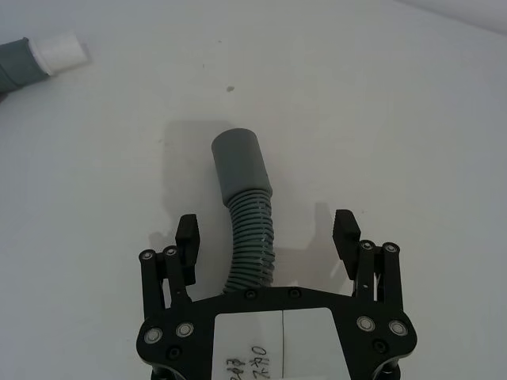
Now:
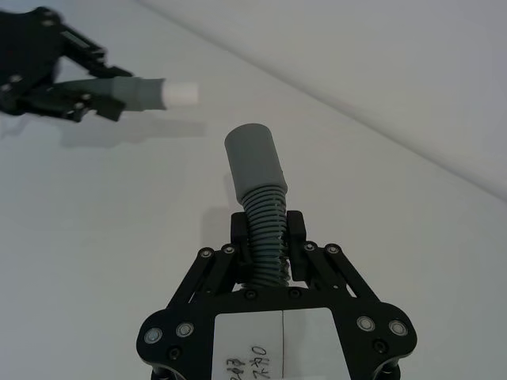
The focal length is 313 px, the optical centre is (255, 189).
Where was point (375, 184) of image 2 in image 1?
[376, 60]
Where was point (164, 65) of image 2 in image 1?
out of view
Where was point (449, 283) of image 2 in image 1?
[483, 174]
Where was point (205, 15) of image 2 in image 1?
out of view
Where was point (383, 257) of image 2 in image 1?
[399, 155]
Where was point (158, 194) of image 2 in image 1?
[78, 121]
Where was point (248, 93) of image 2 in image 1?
out of view
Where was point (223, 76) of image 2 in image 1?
out of view
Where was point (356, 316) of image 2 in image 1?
on the gripper
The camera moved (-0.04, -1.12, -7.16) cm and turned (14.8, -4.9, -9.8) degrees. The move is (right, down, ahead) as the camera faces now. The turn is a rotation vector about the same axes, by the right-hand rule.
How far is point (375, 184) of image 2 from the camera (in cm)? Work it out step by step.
In image 1: (376, 60)
Lens distortion: small
Corrected for the turn = (376, 60) rotated by (-14.8, 4.9, 9.8) degrees = (413, 167)
Shift in x = 413 - 375 = 38 px
Pixels from centre = 413 - 255 = 158 px
Depth = (focal length · move right - pixels from centre · move ahead) / shift = (313 · (-0.04) - 158 · (-7.16)) / 38 = (-12.52 - (-1131.28)) / 38 = 1118.76 / 38 = 29.4 cm
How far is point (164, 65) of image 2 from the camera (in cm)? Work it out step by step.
In image 1: out of view, so can't triangulate
Estimated depth ≈ 37.6 cm
